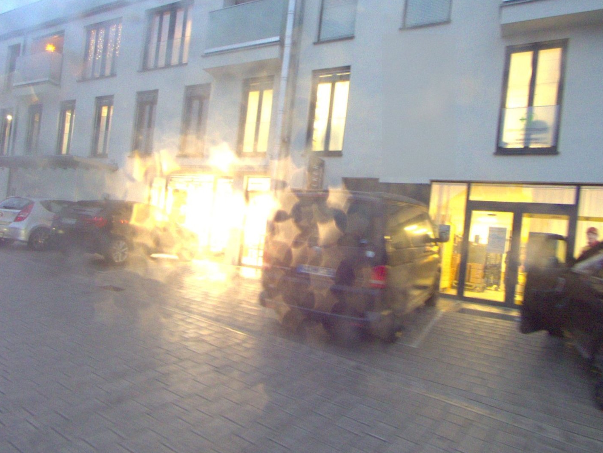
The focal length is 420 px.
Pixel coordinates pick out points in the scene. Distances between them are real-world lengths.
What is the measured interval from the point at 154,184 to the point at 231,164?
12.4ft

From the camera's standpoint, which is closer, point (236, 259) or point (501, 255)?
point (501, 255)

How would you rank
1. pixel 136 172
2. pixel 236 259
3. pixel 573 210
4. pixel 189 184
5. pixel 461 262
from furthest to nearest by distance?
pixel 136 172
pixel 189 184
pixel 236 259
pixel 461 262
pixel 573 210

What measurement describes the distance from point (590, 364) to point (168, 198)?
12991 mm

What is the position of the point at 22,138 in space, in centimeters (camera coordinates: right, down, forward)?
(-1339, -406, 1928)

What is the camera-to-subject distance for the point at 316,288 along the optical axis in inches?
212

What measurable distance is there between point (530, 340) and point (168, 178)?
39.8 ft

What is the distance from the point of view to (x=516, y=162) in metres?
9.95

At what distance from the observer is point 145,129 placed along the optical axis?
667 inches

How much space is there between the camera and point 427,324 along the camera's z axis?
22.6ft

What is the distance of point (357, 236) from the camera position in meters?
5.32

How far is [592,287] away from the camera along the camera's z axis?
225 inches

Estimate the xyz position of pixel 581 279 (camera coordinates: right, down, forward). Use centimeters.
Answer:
(388, 72, 615)

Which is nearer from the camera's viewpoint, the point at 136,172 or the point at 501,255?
the point at 501,255

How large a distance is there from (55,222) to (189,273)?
329cm

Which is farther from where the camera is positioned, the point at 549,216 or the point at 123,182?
the point at 123,182

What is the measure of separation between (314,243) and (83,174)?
48.9 ft

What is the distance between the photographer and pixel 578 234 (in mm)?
9548

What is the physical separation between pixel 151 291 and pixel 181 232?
15.4 ft

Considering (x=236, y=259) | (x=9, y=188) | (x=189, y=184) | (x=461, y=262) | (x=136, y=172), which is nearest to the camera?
(x=461, y=262)

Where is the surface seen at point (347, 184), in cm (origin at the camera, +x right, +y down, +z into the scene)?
(126, -110, 1188)

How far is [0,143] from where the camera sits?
2040 cm

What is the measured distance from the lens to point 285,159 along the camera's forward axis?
12663 mm
